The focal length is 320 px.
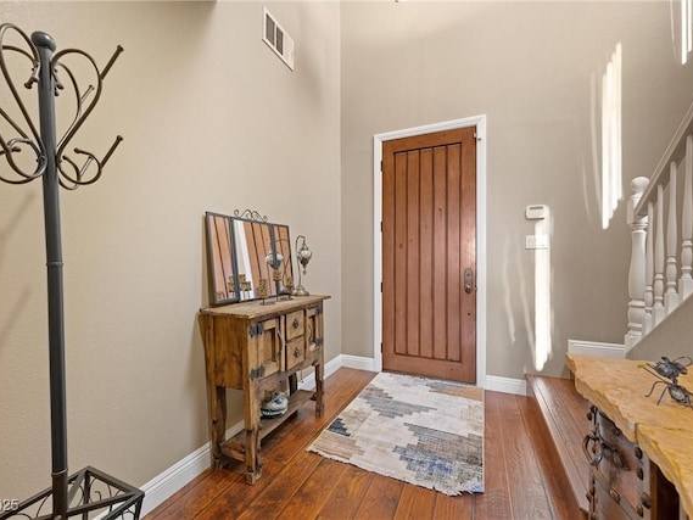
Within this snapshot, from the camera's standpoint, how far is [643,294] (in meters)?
2.07

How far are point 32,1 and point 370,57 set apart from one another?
9.82 ft

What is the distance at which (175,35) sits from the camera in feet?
5.40

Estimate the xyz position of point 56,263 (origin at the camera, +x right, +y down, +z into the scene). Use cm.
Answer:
(-73, 1, 80)

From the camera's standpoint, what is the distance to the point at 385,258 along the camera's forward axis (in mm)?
3414

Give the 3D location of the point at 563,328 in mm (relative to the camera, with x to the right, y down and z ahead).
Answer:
(1819, 573, 2740)

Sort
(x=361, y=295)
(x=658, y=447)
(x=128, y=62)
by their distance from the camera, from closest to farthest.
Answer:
(x=658, y=447)
(x=128, y=62)
(x=361, y=295)

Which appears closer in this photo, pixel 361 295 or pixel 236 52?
pixel 236 52

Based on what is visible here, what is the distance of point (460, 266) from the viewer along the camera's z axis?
3.08 meters

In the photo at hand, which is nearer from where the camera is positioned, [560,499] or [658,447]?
[658,447]

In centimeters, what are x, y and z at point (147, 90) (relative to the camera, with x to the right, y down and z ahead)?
(-95, -80, 151)

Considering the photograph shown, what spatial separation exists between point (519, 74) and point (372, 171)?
1.55m

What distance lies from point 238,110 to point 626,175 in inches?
117

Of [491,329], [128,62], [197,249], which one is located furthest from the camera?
[491,329]

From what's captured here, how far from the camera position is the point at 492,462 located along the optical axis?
189 centimetres

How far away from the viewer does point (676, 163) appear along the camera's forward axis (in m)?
1.80

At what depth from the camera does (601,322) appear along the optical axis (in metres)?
2.63

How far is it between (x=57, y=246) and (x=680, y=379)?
1681 mm

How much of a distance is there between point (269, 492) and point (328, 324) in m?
1.78

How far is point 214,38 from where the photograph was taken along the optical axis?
6.25 ft

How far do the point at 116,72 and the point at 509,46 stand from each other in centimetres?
311

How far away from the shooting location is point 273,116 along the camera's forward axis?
2.45 metres

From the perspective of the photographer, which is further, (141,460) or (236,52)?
(236,52)
